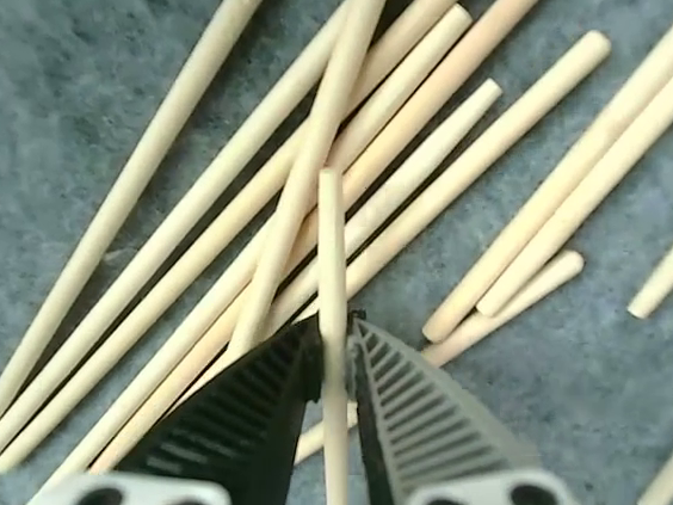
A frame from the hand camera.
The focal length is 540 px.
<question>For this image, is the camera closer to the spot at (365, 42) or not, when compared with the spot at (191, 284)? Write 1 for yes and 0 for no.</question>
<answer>1</answer>
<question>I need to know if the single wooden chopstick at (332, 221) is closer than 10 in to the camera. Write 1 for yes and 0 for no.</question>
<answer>1</answer>
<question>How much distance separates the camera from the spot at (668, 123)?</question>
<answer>approximately 4.0 in</answer>
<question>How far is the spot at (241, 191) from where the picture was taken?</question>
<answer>approximately 4.6 in</answer>
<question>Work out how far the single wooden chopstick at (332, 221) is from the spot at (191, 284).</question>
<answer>approximately 1.6 in</answer>
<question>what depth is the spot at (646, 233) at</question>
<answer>approximately 4.5 in</answer>
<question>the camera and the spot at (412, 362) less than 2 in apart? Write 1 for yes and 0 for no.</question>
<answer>0</answer>
